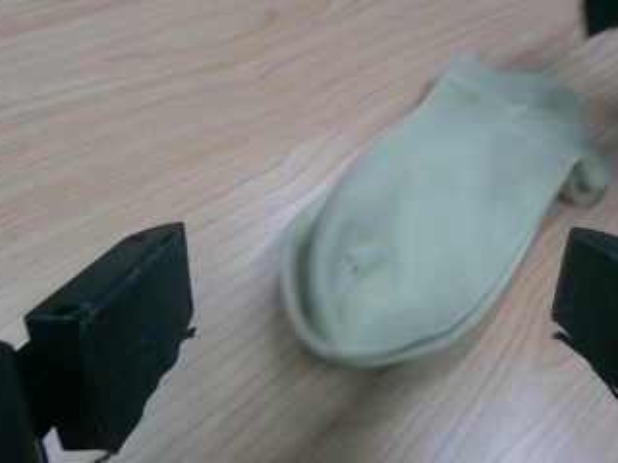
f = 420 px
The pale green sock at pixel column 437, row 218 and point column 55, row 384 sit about 14.1 cm from each other.
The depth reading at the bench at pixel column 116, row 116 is 18.7 cm.
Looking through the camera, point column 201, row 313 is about 14.2 cm away.
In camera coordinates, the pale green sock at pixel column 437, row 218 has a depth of 16.9 cm.
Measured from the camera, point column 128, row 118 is 18.7 cm away.
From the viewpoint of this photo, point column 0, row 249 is 14.7 cm away.
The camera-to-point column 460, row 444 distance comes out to 12.7 cm.
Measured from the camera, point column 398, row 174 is 17.6 cm away.
